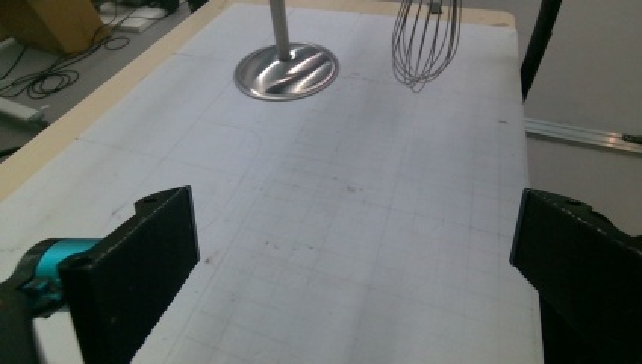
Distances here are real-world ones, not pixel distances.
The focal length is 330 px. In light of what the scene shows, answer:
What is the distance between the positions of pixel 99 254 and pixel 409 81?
0.43 metres

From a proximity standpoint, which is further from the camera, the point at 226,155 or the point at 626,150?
the point at 626,150

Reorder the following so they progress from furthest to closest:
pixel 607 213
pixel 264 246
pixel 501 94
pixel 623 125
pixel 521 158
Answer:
pixel 623 125 > pixel 607 213 > pixel 501 94 > pixel 521 158 > pixel 264 246

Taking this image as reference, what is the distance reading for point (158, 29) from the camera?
2.02 metres

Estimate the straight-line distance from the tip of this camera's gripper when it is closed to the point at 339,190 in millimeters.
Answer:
209

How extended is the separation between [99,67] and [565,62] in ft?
7.77

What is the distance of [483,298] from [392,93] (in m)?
0.27

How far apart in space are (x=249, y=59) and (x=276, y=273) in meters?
0.34

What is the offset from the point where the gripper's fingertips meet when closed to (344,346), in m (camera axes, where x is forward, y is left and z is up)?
(0.119, -0.007, -0.109)

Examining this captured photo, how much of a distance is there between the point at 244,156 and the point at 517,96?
0.34 meters

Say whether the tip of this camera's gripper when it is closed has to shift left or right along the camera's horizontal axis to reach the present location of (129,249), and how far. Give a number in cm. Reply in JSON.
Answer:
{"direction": "left", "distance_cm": 4.9}

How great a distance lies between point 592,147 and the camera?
1.16 meters

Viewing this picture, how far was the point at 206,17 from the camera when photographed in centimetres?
61.8

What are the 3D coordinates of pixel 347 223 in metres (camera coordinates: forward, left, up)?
(0.297, -0.024, -0.038)

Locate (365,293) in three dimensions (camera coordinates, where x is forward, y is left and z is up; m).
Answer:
(0.256, -0.035, -0.087)

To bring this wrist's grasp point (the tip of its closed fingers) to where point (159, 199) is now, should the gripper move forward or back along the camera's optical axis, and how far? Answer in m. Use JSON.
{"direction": "back", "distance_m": 0.027}

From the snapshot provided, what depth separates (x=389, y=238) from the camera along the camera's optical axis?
0.936 feet

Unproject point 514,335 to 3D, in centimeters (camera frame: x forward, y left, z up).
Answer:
(23.0, -13.6, -10.9)

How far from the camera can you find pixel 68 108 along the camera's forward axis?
156.0 centimetres

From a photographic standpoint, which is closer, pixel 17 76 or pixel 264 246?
pixel 264 246

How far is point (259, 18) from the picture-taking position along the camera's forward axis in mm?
579

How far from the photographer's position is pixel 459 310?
0.800ft

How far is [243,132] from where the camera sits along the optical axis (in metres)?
0.39

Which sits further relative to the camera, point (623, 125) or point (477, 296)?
point (623, 125)

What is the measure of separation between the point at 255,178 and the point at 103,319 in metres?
0.28

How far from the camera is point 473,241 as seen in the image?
279mm

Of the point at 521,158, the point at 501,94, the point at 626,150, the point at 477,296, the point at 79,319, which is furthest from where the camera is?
the point at 626,150
